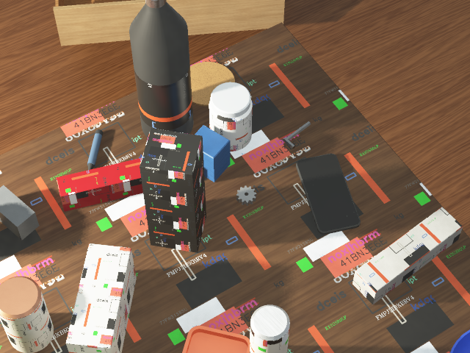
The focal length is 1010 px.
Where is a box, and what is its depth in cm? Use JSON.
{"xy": [407, 255], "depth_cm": 151.4}
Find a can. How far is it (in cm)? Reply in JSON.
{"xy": [25, 315], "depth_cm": 137.4}
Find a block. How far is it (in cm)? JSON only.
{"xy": [16, 214], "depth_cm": 155.8}
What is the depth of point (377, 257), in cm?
151.2
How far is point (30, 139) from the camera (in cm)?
283.6
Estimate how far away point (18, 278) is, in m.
1.403
